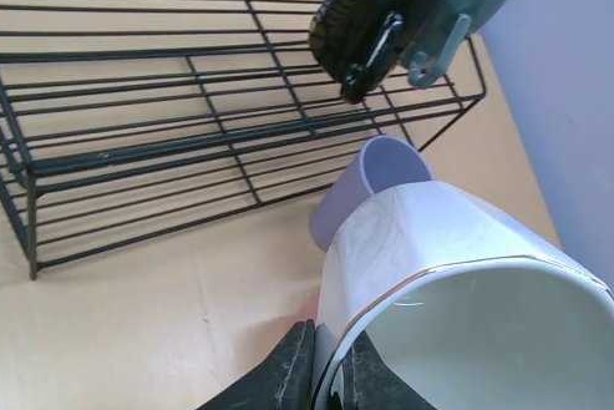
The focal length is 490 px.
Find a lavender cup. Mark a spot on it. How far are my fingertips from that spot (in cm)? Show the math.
Where the fingertips would meet: at (330, 332), depth: about 14.9 cm
Lavender cup: at (386, 163), depth: about 48.9 cm
Ahead = object depth - fingertip depth = 48.9 - 14.9 = 34.0 cm
Right of the fingertips: about 4.3 cm
Down from the fingertips: about -13.2 cm
Distance = sqrt(ahead^2 + right^2 + down^2) = sqrt(34.0^2 + 4.3^2 + (-13.2)^2) = 36.7 cm
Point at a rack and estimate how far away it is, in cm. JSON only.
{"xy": [153, 105], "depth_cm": 47.9}
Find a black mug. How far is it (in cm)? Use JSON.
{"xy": [373, 14], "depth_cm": 37.2}
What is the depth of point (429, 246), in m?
0.125
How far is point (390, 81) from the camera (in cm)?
69.8
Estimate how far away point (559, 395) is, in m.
0.150
